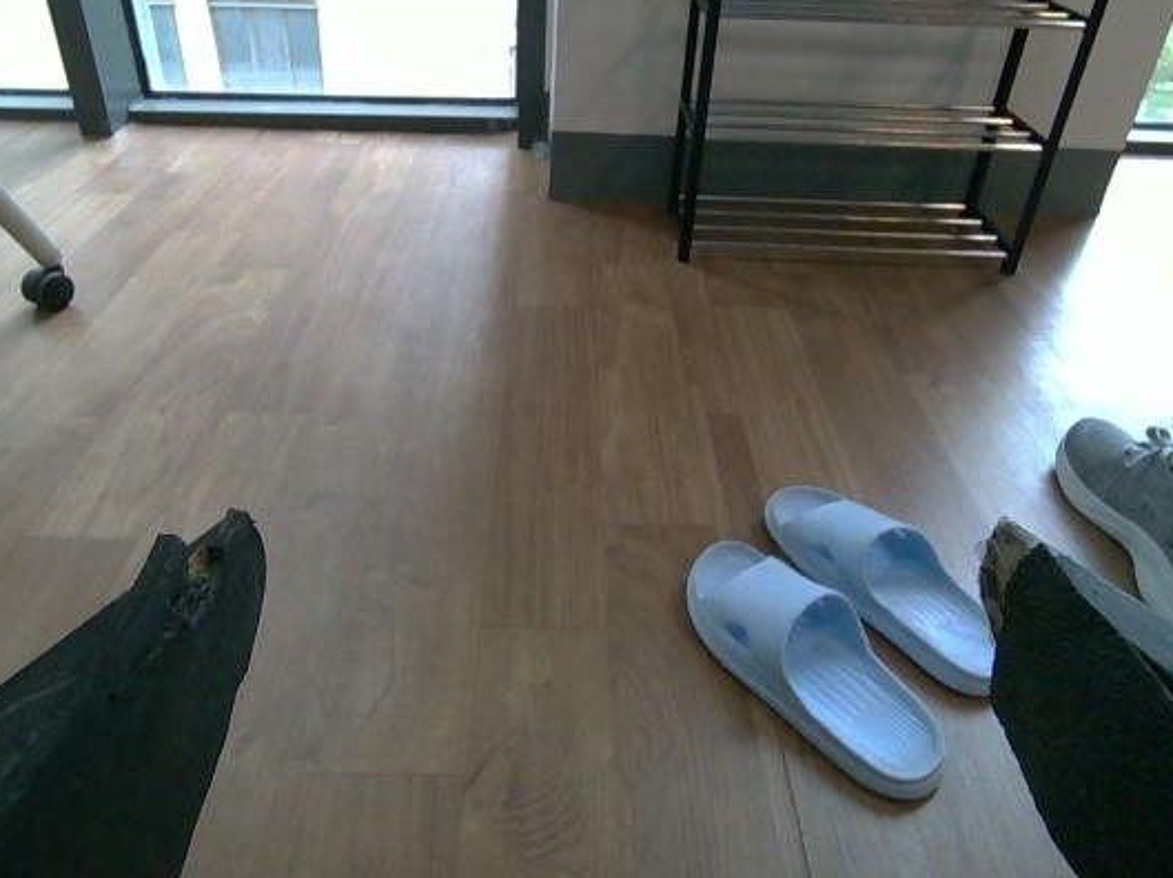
Q: Which side of the castor wheel, left or right as the camera sees it, would you poke so that it slides closer to the pale blue slide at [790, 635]? Return JSON.
A: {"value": "left"}
Q: Which way in the image would the castor wheel need to slide to cover the pale blue slide, left or right? Return JSON.
A: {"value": "right"}
Q: If the pale blue slide and the castor wheel swapped places, would the pale blue slide look smaller to the camera afterward? Return JSON.
A: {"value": "yes"}
